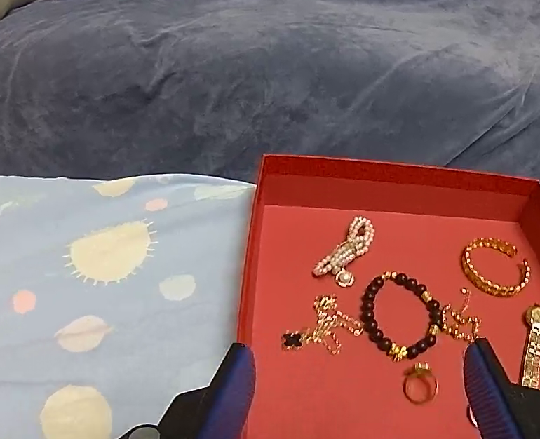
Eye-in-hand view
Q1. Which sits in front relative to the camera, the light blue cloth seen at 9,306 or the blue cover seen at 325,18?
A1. light blue cloth

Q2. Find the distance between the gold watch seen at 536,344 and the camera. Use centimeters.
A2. 24.9

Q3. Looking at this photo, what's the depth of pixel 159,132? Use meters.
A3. 0.788

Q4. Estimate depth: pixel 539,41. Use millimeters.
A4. 869

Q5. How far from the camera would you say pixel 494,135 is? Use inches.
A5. 29.3

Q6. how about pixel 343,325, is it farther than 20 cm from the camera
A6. Yes.

